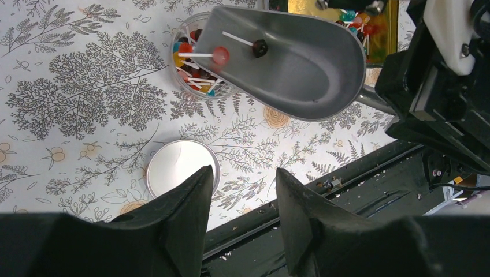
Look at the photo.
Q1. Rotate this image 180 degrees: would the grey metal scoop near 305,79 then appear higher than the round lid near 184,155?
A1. no

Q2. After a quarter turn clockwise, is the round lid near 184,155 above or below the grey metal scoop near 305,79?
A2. above

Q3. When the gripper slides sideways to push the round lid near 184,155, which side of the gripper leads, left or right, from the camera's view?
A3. left

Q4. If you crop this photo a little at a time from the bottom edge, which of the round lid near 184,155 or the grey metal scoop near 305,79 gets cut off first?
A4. the round lid

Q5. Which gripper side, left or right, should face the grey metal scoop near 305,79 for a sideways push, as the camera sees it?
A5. right

